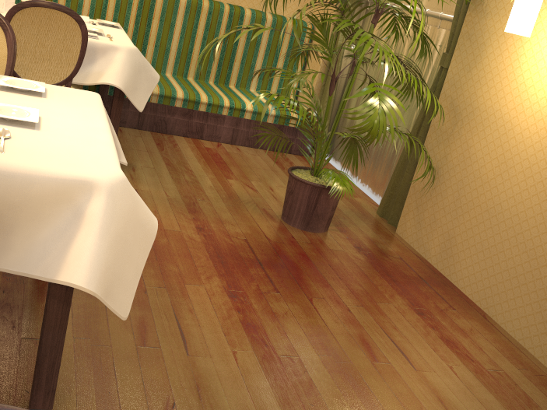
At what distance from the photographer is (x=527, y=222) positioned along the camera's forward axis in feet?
11.0

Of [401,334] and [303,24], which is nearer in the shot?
[401,334]

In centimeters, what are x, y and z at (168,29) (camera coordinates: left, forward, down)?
(87, 564, -146)

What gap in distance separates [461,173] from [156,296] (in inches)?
75.4

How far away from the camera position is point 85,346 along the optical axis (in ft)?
7.68

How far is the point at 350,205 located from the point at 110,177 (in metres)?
3.15

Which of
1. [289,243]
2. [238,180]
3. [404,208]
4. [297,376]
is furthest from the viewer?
[238,180]

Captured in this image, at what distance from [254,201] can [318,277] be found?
39.3 inches

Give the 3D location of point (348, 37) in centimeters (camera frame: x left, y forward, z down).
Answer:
(-37, 348, -84)

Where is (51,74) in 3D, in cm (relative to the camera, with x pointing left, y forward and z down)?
(119, 361, -70)

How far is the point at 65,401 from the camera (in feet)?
6.72

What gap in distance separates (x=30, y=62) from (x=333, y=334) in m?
2.10

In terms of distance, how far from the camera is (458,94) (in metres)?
3.97

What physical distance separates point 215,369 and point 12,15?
2.14 meters

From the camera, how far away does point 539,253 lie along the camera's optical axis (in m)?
3.25

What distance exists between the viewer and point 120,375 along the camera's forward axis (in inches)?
88.2

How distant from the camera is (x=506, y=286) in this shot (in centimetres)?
342

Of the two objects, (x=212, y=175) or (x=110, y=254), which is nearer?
(x=110, y=254)

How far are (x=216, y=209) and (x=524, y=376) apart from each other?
6.00ft

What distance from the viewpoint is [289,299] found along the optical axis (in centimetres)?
311

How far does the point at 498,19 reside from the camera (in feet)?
12.2

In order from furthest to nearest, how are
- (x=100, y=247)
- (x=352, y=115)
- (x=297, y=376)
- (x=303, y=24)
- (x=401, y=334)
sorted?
(x=303, y=24), (x=352, y=115), (x=401, y=334), (x=297, y=376), (x=100, y=247)

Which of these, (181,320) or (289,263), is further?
(289,263)
